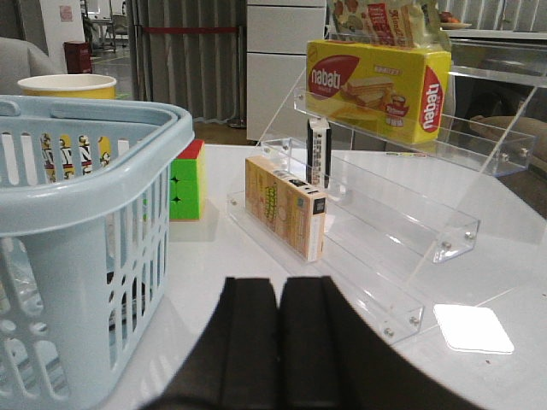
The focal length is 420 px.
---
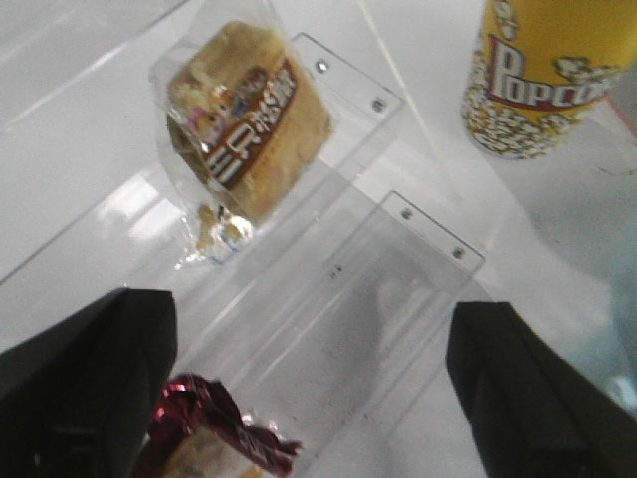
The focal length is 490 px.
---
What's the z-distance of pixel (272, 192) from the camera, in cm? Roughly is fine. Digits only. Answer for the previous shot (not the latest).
53
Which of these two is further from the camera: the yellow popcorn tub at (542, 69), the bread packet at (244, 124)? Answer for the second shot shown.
yellow popcorn tub
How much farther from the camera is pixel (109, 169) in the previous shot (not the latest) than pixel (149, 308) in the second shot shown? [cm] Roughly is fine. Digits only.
13
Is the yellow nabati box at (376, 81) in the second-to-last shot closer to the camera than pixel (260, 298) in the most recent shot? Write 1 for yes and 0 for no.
0
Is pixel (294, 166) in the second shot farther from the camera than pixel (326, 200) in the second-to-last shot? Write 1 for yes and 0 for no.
0
